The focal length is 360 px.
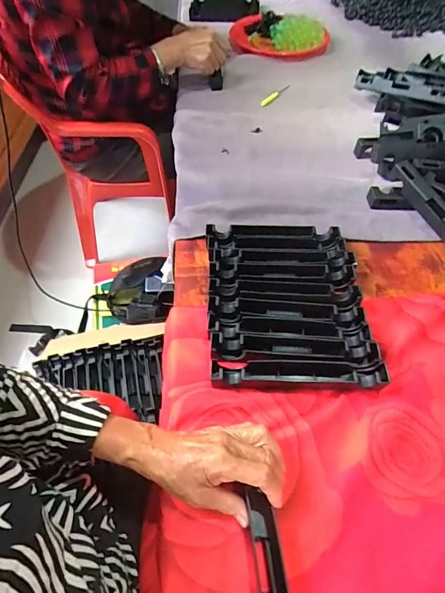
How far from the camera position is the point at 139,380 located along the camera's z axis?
802 millimetres

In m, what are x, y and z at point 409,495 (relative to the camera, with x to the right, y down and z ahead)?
(0.185, 0.197, 0.359)

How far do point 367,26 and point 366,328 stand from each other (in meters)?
1.048

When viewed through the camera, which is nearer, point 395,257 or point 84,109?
point 395,257

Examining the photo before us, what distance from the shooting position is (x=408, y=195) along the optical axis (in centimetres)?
57.0

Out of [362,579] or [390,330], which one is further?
[390,330]

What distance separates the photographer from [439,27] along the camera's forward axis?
1.041 m

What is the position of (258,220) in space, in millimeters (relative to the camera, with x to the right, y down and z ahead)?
(56, -121, 572)

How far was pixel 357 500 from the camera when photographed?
355mm

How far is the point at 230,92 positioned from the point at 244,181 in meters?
0.324

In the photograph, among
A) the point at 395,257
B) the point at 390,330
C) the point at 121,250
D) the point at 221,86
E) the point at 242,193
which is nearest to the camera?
the point at 390,330

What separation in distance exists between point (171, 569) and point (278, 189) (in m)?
0.525

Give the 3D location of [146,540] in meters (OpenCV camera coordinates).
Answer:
(-0.081, 0.262, 0.388)

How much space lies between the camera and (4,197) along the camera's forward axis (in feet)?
4.441

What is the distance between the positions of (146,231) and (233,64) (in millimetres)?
685

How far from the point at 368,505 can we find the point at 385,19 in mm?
1280

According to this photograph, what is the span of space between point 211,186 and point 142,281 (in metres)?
0.479

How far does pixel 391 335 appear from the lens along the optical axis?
45.6cm

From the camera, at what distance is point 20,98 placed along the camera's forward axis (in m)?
0.758

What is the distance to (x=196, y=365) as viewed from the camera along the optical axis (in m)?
0.436

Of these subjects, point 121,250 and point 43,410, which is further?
point 121,250

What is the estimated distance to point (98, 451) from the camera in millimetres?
343

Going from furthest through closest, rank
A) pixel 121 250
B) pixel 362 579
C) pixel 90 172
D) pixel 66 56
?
pixel 121 250
pixel 90 172
pixel 66 56
pixel 362 579
